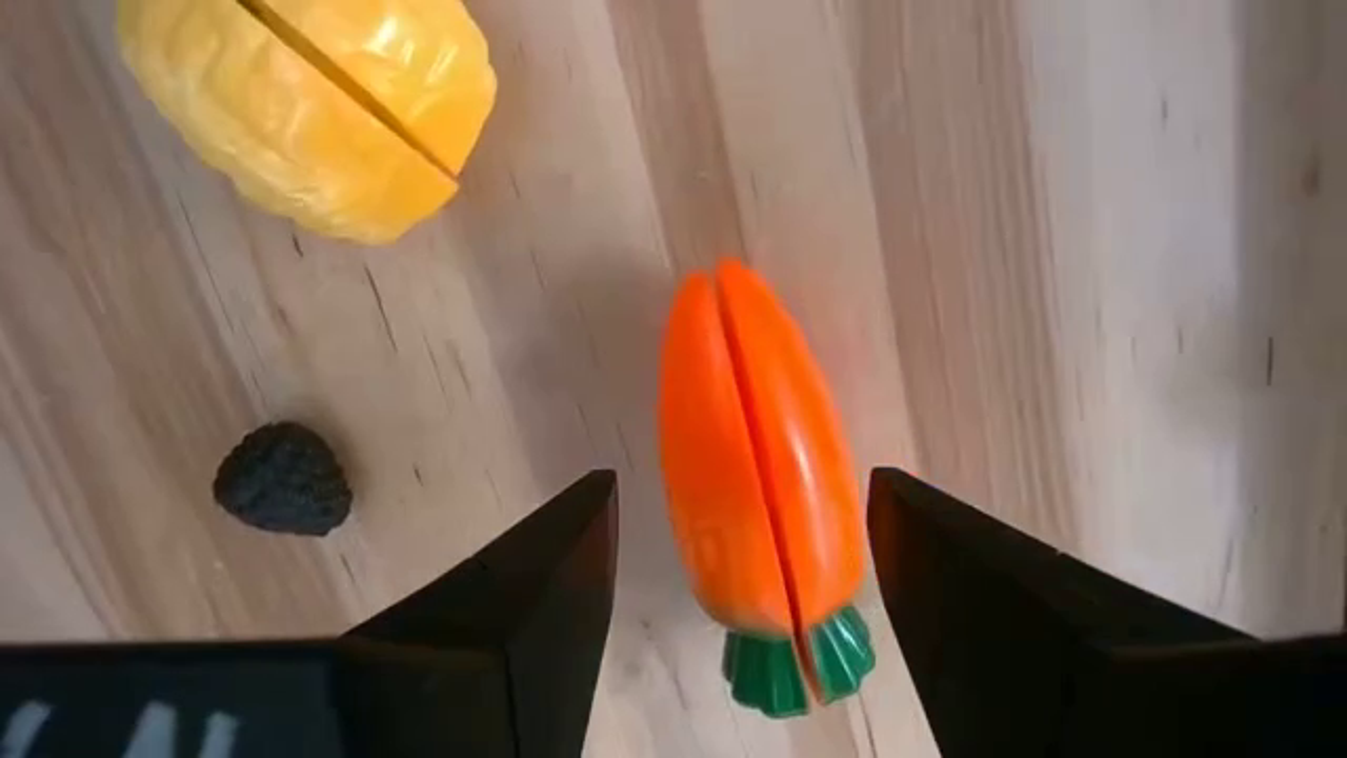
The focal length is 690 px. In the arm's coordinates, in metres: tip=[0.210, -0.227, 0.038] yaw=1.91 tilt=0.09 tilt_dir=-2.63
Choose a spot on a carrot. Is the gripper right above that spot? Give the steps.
Carrot: at (760, 489)
Where the gripper would land: (747, 466)
Error right in the picture ≈ 0.003 m
Error up in the picture ≈ -0.004 m
Picture right, in the arm's axes = (cos(yaw), sin(yaw)) = (cos(1.91), sin(1.91)) = (-0.333, 0.943)
Picture up, in the arm's axes = (-sin(yaw), cos(yaw)) = (-0.943, -0.333)
Move = error right × picture right + error up × picture up = 0.003 × (-0.333, 0.943) + (-0.004) × (-0.943, -0.333) = (0.003, 0.004) m
New position = tip + move = (0.210, -0.227) + (0.003, 0.004) = (0.213, -0.223) m
Length of the move = √(0.003² + 0.004²) = 0.005 m
Lined up (within 0.02 m)? 0.005 < 0.02, so yes
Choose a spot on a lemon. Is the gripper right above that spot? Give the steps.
Lemon: at (316, 104)
Where the gripper would land: (747, 466)
Error right in the picture ≈ -0.062 m
Error up in the picture ≈ 0.059 m
Picture right, in the arm's axes = (cos(yaw), sin(yaw)) = (cos(1.91), sin(1.91)) = (-0.333, 0.943)
Picture up, in the arm's axes = (-sin(yaw), cos(yaw)) = (-0.943, -0.333)
Move = error right × picture right + error up × picture up = -0.062 × (-0.333, 0.943) + 0.059 × (-0.943, -0.333) = (-0.035, -0.078) m
New position = tip + move = (0.210, -0.227) + (-0.035, -0.078) = (0.175, -0.305) m
Length of the move = √((-0.035)² + (-0.078)²) = 0.085 m
Lined up (within 0.02 m)? 0.085 ≥ 0.02, so no
